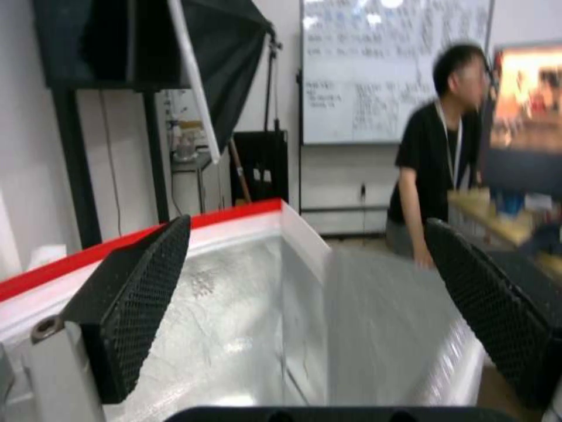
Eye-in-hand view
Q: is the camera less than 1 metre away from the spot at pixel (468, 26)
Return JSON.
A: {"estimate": false}
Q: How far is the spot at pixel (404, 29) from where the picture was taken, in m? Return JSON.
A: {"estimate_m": 2.14}
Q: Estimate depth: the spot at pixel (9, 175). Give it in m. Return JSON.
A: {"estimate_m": 0.70}
